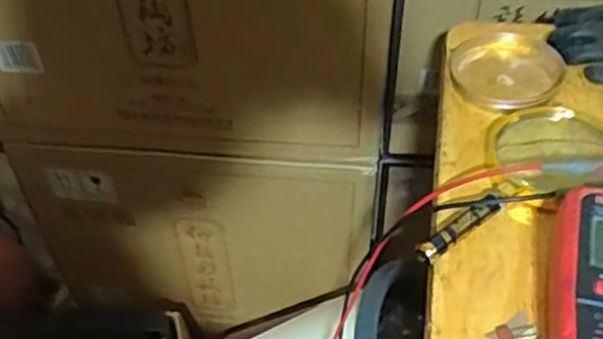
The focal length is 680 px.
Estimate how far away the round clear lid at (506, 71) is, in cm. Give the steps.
Edge pixels: (448, 71), (566, 71)
Actual size ≈ 9.2 cm
Size in the image = 566 - 448 = 118 px
Distance = focal length × actual size / size in the image = 680 × 9.2 / 118 = 53.0 cm
